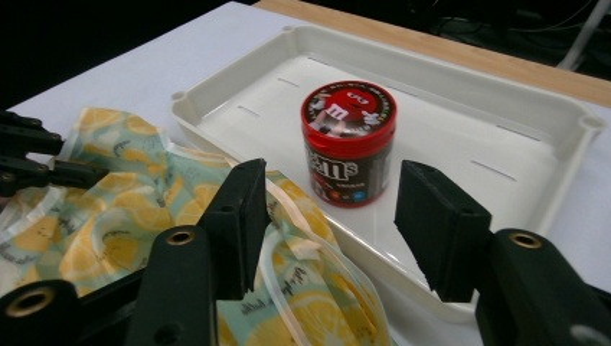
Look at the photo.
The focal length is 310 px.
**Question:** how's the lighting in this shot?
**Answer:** it's fairly dim, with a dark background and a slightly soft, grainy look.

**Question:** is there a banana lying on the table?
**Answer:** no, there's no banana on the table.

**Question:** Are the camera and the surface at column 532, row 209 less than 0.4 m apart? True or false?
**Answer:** true

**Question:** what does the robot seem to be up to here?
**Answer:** handling a patterned cloth by a tray

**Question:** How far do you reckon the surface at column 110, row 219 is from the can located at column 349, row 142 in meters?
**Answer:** The direct distance between the surface at column 110, row 219 and the can located at column 349, row 142 works out to 0.157 m.

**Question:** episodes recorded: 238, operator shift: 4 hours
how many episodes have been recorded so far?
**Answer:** 238 episodes have been recorded.

